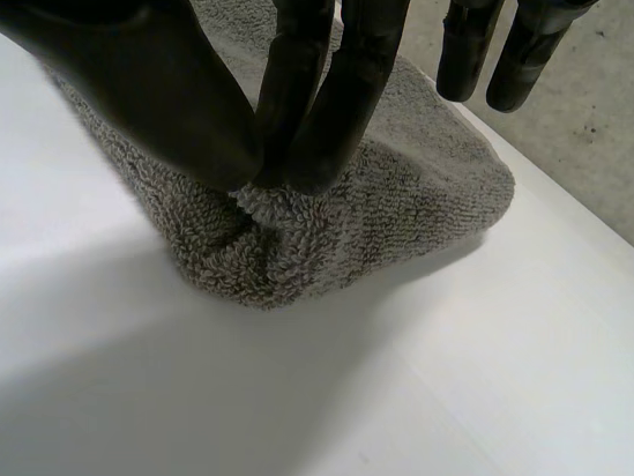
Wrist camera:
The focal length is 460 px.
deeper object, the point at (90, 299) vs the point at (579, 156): The point at (579, 156).
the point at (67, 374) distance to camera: 16.7 centimetres.
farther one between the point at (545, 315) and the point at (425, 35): The point at (425, 35).
